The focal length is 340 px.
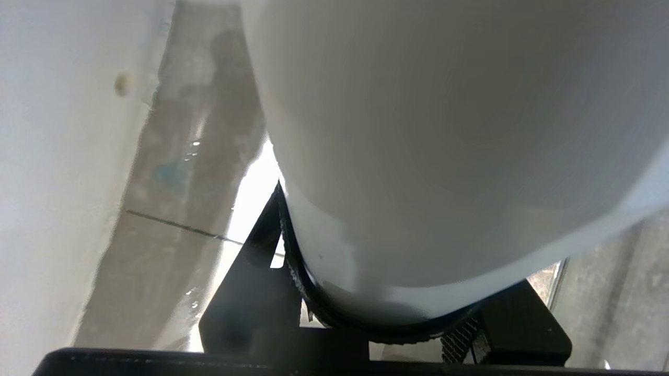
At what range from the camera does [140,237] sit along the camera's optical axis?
28.0 cm

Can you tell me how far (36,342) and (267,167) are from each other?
0.22 metres

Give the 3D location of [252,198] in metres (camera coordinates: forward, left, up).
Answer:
(0.288, 0.072, -0.008)

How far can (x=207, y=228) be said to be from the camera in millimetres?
285

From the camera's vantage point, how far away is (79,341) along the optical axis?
0.28 metres

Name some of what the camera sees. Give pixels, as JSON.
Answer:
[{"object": "rounded white bottle", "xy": [445, 147]}]

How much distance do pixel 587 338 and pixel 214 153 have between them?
36.1cm

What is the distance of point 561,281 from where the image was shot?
28.0cm

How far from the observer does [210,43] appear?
11.36 inches

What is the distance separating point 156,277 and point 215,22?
0.738ft

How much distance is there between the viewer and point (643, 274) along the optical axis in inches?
11.67

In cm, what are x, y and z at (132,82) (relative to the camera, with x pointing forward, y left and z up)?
(26.4, 16.2, 8.5)

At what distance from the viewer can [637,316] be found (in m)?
0.29

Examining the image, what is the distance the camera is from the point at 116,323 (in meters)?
0.28

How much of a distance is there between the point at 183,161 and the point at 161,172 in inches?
0.77
